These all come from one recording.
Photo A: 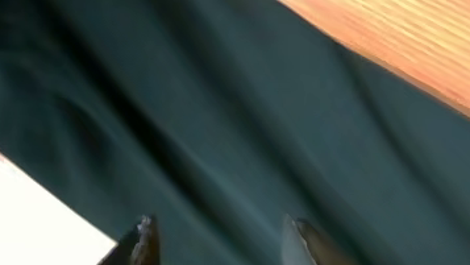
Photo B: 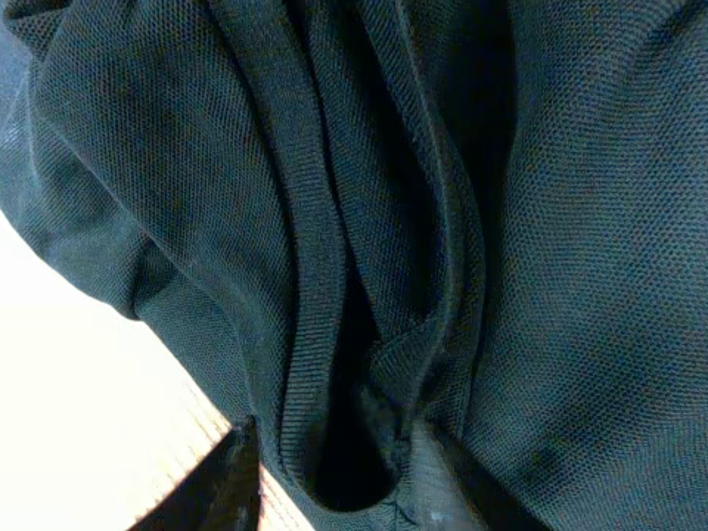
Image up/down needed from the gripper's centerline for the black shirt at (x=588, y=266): up
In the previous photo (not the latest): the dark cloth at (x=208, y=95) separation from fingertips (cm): 12.5
